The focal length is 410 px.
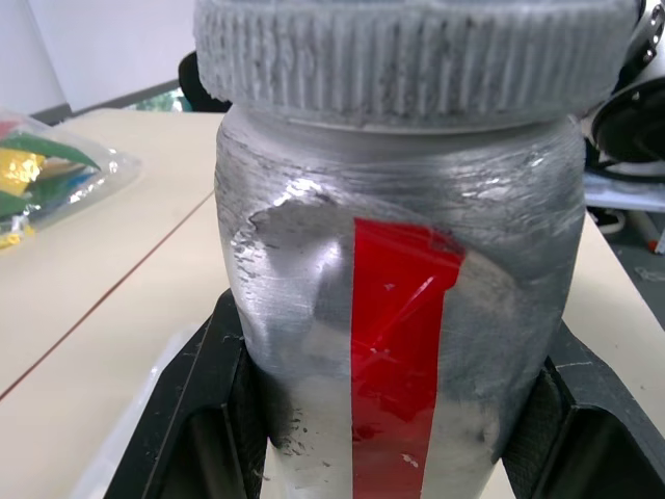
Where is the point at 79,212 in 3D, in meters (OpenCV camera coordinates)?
(-0.233, -0.035, 0.376)

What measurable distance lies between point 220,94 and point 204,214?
333 millimetres

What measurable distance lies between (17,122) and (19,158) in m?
0.101

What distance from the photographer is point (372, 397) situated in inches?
2.29

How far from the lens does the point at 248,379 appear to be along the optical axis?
6.5cm

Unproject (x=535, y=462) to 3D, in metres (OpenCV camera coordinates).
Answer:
(0.032, 0.033, 0.064)

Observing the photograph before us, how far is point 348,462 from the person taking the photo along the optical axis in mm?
66

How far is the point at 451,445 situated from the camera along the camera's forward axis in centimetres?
6.3

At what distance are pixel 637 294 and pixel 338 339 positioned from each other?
29.2 centimetres

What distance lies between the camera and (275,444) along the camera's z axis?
0.073m

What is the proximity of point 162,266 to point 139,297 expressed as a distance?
36 mm

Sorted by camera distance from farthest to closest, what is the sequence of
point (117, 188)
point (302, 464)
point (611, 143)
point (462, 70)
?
point (117, 188) → point (611, 143) → point (302, 464) → point (462, 70)

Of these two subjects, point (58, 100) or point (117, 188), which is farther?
point (58, 100)

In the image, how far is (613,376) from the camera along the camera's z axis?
0.061 metres

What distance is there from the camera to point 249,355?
2.59 inches

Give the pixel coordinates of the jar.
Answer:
(395, 313)

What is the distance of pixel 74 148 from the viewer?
0.383 meters

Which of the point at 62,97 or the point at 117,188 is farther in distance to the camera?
the point at 62,97
